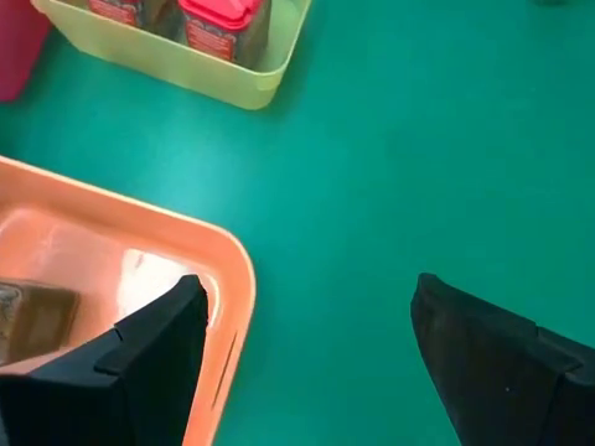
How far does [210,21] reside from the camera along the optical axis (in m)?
0.25

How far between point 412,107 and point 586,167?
164 mm

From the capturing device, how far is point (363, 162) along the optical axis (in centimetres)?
33.1

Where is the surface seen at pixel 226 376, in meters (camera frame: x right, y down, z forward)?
(-0.038, 0.082, 0.211)

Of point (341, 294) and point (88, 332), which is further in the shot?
point (341, 294)

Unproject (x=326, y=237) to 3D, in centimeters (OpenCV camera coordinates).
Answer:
(2.2, 1.1, 31.4)

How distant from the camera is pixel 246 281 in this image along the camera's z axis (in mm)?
227

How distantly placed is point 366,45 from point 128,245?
0.851 feet

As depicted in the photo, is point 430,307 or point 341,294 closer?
point 430,307

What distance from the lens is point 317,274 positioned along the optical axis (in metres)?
0.31

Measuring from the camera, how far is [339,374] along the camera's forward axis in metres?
0.29

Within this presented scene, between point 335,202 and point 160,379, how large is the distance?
0.26 meters

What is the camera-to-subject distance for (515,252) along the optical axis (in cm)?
33.8

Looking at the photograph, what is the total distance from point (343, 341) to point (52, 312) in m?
0.20

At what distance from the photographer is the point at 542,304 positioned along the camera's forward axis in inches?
13.12

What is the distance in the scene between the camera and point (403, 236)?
0.33 m

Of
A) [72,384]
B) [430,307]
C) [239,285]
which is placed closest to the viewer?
[72,384]
